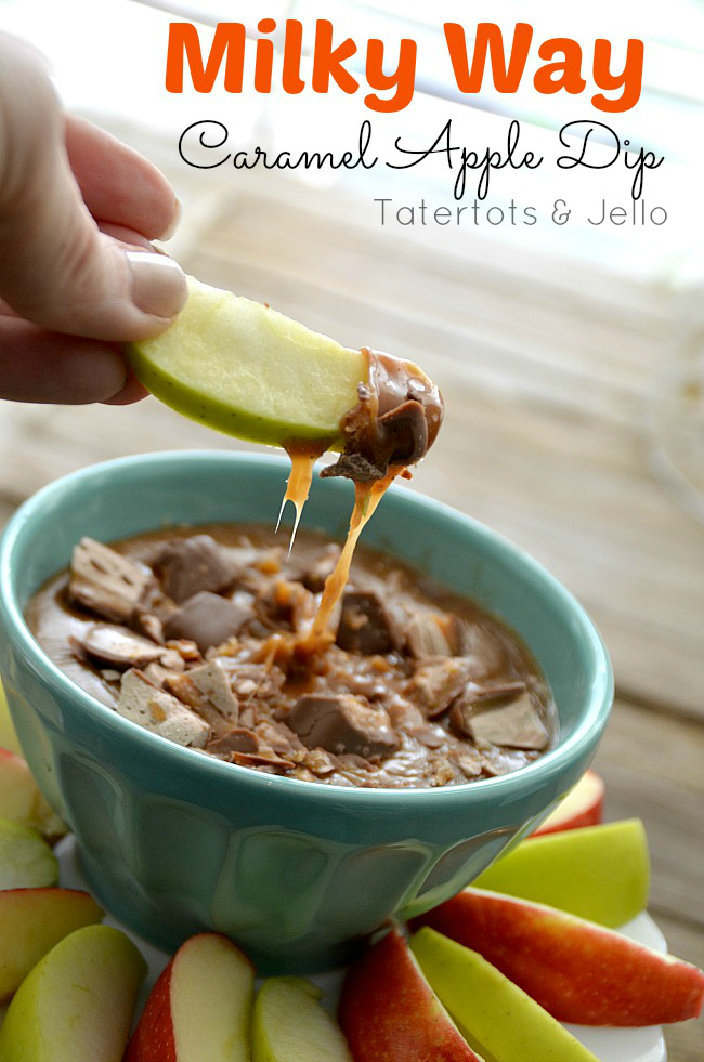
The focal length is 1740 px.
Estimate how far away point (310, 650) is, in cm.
39.6
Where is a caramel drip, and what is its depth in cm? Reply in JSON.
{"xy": [344, 559], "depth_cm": 39.9}
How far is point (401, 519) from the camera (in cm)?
44.2
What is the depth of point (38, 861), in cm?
38.1
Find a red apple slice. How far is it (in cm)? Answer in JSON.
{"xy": [396, 1010], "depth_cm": 35.5}
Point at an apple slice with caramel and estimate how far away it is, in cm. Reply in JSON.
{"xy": [279, 379], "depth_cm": 35.8}
